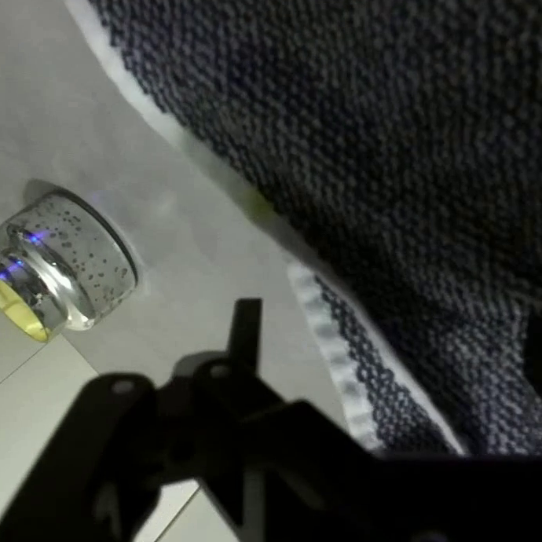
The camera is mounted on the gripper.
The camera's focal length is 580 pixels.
breadth of the small silver jar: 3 inches.
measured depth of the small silver jar: 13 inches.
